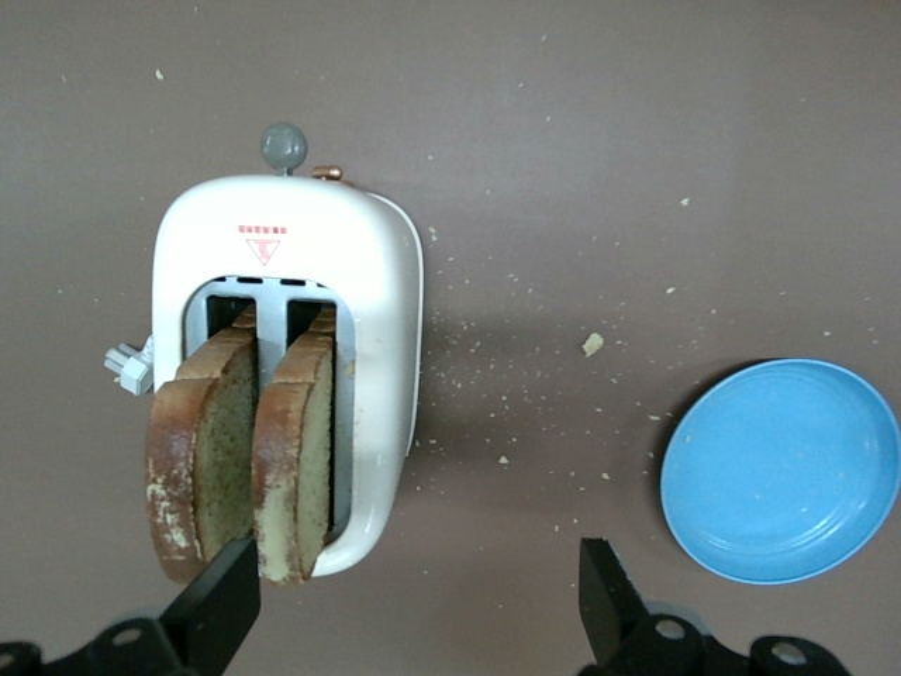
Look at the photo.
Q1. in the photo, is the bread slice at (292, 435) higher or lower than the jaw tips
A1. Higher.

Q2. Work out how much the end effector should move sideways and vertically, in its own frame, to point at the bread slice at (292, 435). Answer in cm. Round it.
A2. Left: 5 cm, up: 2 cm.

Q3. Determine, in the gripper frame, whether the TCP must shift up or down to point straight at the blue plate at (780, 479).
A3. Down.

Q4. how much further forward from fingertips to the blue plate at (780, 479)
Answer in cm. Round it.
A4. About 30 cm.

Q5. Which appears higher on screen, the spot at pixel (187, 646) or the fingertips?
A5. The fingertips.

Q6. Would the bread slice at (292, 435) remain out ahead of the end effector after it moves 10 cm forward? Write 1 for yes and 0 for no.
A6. 0

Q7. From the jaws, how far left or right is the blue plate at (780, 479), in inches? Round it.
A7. Right: 11 in.

